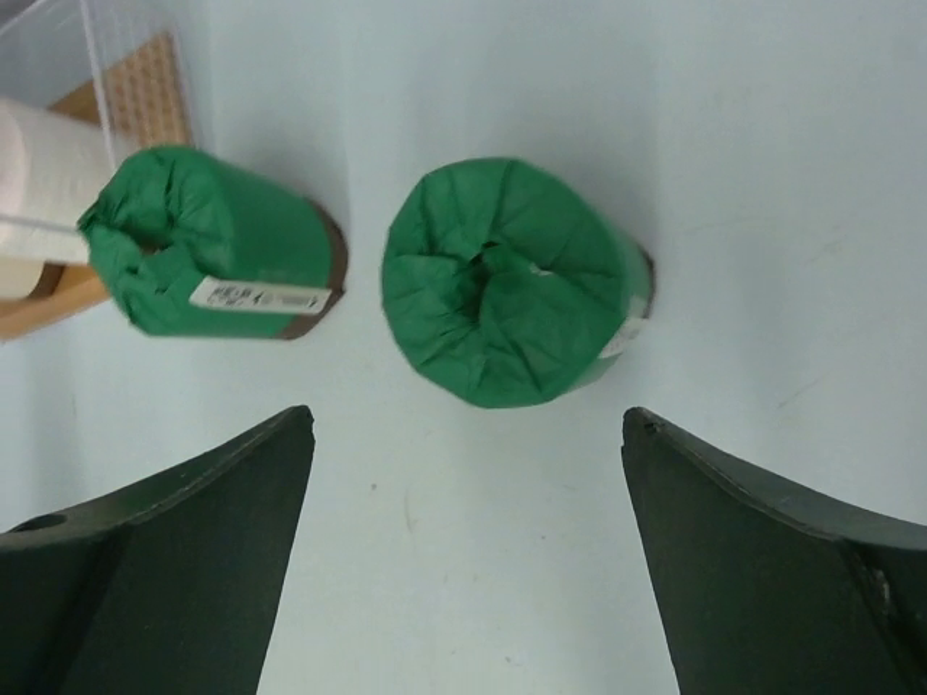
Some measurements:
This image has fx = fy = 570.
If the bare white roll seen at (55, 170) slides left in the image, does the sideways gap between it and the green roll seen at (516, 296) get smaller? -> no
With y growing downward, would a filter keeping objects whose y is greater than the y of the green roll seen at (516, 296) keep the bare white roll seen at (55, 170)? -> no
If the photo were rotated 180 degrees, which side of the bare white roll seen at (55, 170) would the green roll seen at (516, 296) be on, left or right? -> left
